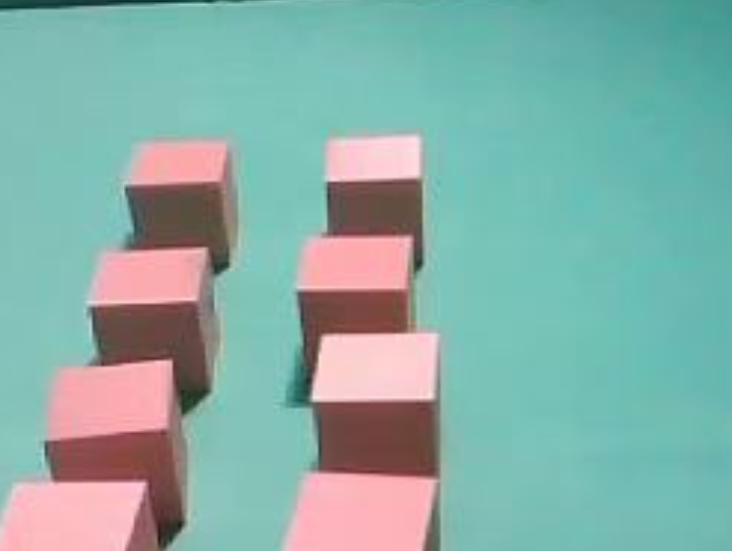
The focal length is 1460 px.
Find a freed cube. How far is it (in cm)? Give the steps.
Position in the image: (373, 388)
Edges: (313, 403), (438, 403)
Size in pixels = 438 - 313 = 125 px
Physical size ~ 3.0 cm
Distance = focal length * physical size / size in pixels = 1460 * 3.0 / 125 = 35.0 cm
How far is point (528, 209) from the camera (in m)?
0.48
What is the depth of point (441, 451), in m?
0.38
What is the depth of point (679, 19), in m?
0.61
